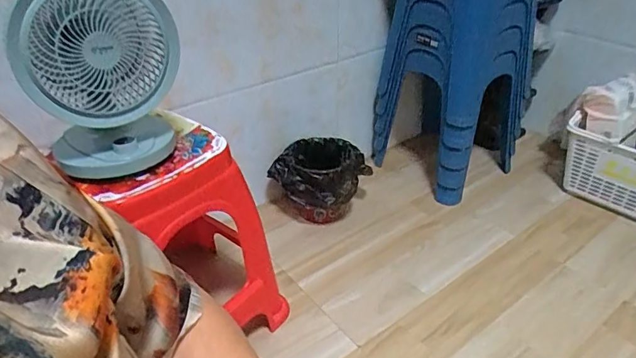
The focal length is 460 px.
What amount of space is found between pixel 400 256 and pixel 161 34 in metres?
0.79

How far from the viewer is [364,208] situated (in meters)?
1.37

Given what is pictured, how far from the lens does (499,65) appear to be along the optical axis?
119.3cm

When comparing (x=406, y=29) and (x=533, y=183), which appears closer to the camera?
(x=406, y=29)

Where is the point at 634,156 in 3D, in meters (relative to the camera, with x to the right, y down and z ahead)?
(0.796, -0.056, 1.146)

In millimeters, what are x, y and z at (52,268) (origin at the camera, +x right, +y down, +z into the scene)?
(-128, 43, 219)

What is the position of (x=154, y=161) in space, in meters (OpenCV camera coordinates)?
(-0.268, -0.028, 0.749)

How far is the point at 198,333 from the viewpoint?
38.8 cm

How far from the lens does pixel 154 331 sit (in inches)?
14.19

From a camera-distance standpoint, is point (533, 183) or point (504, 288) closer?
point (504, 288)

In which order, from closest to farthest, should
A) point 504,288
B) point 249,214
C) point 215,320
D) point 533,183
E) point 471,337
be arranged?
point 215,320 → point 249,214 → point 471,337 → point 504,288 → point 533,183

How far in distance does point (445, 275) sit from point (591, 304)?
1.067 ft

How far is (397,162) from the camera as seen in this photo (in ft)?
4.96

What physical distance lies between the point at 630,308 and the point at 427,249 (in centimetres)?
46.6

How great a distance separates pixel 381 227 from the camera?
1272 millimetres

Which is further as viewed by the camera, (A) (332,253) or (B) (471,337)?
(A) (332,253)

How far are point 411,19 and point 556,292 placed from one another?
746 mm

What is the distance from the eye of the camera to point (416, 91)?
55.39 inches

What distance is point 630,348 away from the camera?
956mm

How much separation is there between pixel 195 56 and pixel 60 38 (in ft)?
1.75

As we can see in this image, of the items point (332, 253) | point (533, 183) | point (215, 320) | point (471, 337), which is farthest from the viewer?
point (533, 183)

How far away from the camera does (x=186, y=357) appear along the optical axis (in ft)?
1.23

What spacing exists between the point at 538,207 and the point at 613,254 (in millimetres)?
209
